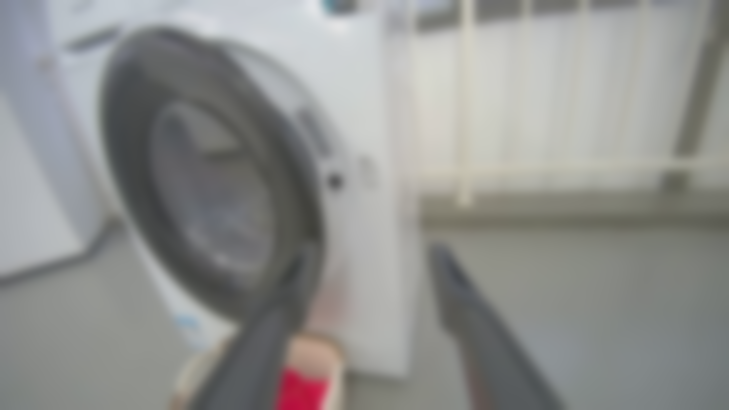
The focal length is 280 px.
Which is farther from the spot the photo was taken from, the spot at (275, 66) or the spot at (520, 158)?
spot at (520, 158)
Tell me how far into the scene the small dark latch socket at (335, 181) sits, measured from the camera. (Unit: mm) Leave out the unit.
458
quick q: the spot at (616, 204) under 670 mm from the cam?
no
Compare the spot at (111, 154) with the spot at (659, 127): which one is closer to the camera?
spot at (111, 154)
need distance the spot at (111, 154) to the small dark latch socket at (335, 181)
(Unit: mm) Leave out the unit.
410
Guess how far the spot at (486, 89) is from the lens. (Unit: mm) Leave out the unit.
1110
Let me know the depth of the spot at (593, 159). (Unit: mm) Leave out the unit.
1122
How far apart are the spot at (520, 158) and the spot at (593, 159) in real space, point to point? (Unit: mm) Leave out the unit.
281
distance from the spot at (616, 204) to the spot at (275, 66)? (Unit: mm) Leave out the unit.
1340
